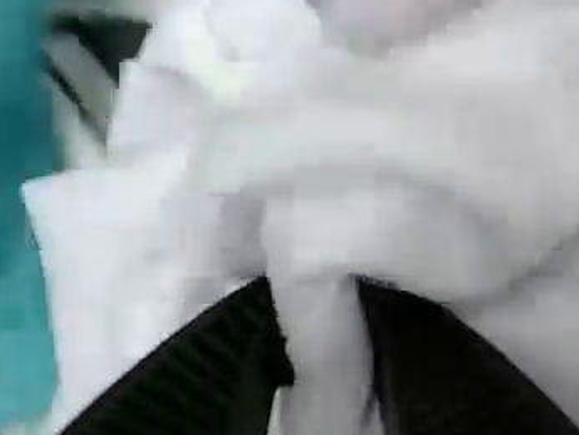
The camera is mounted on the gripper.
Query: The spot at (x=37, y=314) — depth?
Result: It's roughly 20.1cm from the lens.
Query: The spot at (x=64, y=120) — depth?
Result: It's roughly 19.0cm from the lens.
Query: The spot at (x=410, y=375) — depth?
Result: It's roughly 10.2cm from the lens.
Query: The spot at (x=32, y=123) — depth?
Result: It's roughly 18.7cm from the lens.
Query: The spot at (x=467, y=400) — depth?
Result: It's roughly 9.6cm from the lens.
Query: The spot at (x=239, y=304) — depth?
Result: It's roughly 12.1cm from the lens.
